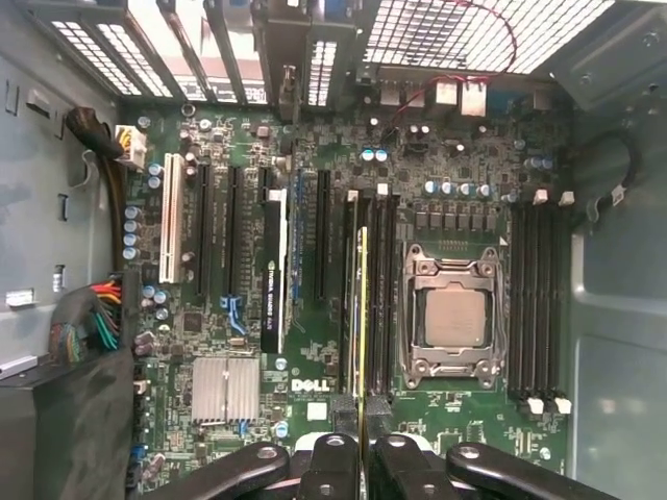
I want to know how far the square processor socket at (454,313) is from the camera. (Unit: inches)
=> Around 11.5in.
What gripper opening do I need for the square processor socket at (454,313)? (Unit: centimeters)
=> Around 4.4cm.
